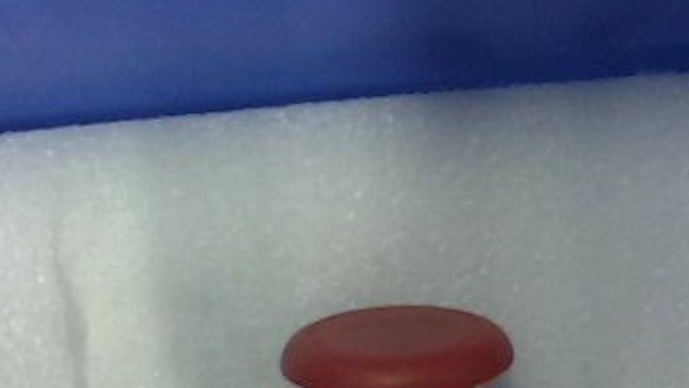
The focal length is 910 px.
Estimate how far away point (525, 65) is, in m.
0.17
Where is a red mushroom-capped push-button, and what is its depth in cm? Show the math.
Position in the image: (394, 363)
Edge pixels: (280, 366), (509, 366)
Size in pixels = 509 - 280 = 229 px
True size ~ 3.7 cm
Depth = focal length * true size / size in pixels = 910 * 3.7 / 229 = 14.7 cm
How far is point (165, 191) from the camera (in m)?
0.17
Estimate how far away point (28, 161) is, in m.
0.17
